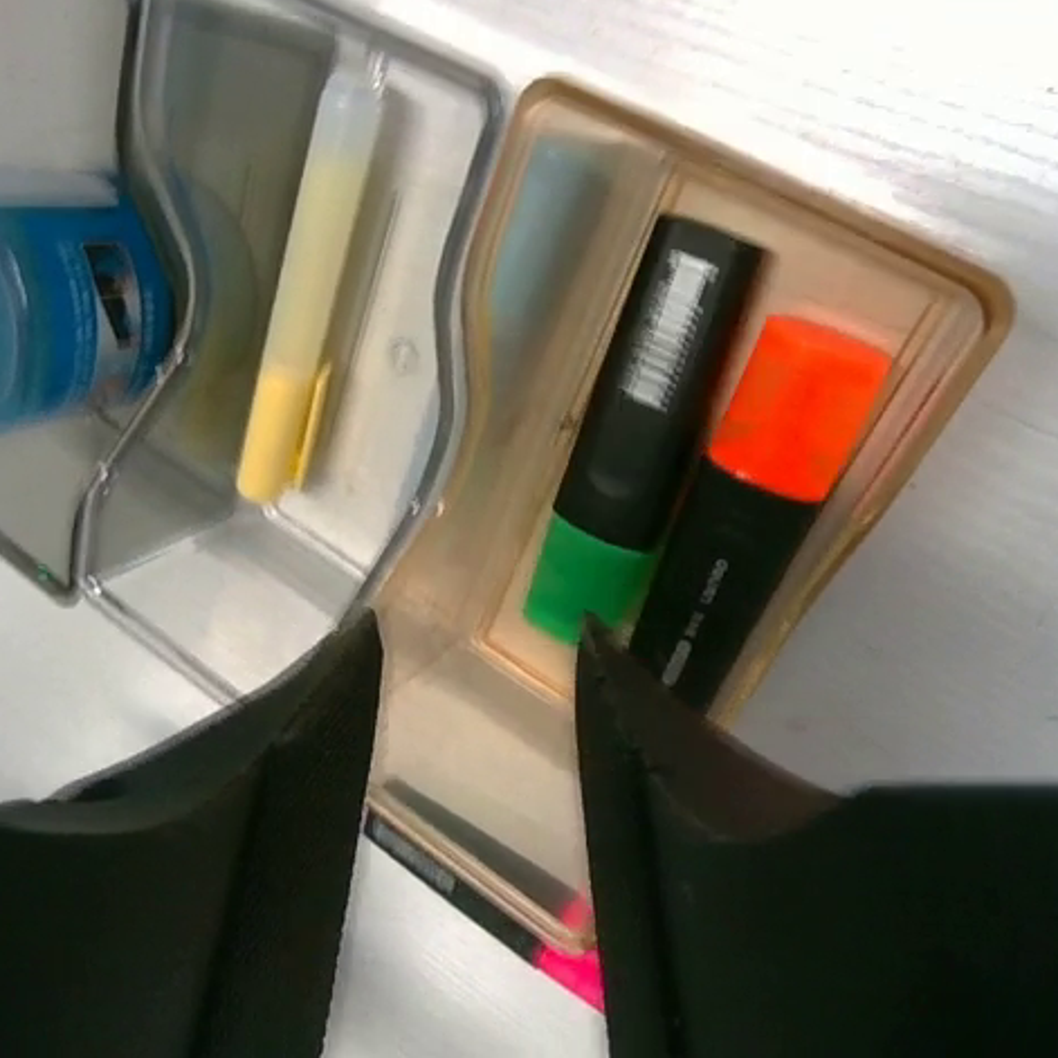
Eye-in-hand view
Q: In the actual world, the green highlighter at (x=641, y=430) is how far from the yellow-ended highlighter at (x=293, y=385)? Reply in plain English.
A: Best guess: 3.9 inches.
Q: Teleop here, how wide is the green highlighter at (x=641, y=430) so I can set the jaws? Reply in plain English.
A: 1.0 inches, roughly.
Q: Could you check which is nearer to the camera, the green highlighter at (x=641, y=430) or the yellow-ended highlighter at (x=293, y=385)? Reply in plain English.
A: The green highlighter is closest.
Q: Width across the orange cap at (x=812, y=382), please. Reply in plain English.
A: Probably around 1.0 inches.
Q: Can you tell how far the orange cap at (x=812, y=382) is from the camera? Reply in plain English.
A: Close to 6.9 inches.
Q: Measure longest side of the green highlighter at (x=641, y=430). Reply in plain English.
A: Roughly 4.0 inches at its longest.
